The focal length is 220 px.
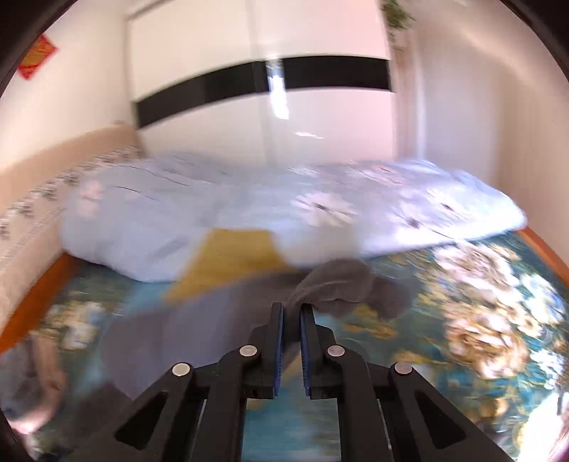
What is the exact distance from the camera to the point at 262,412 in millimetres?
252

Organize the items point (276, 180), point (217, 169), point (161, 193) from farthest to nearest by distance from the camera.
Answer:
point (217, 169)
point (276, 180)
point (161, 193)

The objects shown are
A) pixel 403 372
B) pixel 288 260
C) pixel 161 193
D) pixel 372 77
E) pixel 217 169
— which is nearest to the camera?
pixel 403 372

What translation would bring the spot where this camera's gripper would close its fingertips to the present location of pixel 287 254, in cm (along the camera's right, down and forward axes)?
(-0.3, -2.6, 38.3)

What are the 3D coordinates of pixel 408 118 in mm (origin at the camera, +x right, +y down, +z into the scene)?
(1195, -1307, 1640)

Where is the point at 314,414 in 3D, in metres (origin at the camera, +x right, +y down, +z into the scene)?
(0.036, 0.233, 0.243)

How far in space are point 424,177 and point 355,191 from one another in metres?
0.332

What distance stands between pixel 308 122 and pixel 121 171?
1.283 meters

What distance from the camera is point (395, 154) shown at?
5.023 ft

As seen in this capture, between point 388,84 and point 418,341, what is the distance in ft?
5.808

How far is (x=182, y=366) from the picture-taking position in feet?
0.223

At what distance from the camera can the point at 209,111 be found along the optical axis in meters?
1.303

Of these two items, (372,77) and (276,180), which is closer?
(276,180)

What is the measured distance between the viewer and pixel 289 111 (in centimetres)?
135.1

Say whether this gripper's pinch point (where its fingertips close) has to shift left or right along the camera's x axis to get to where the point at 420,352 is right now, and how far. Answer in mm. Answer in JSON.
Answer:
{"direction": "right", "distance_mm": 220}

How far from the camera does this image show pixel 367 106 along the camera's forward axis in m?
1.319

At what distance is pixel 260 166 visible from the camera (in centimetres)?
158.9

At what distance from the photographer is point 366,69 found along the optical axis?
112.9 centimetres

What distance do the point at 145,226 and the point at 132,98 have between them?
1536 millimetres

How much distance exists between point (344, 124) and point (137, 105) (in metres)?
1.706

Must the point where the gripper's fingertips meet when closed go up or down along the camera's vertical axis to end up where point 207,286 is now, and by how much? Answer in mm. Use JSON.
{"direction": "down", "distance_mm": 35}

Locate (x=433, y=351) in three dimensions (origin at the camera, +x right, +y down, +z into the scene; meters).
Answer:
(0.244, 0.172, 0.278)

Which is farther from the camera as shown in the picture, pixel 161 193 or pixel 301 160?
pixel 301 160

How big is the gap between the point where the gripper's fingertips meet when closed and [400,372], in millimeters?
78

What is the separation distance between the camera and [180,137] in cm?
139.0

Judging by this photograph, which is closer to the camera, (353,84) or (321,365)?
(321,365)

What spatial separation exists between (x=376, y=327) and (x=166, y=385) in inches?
14.43
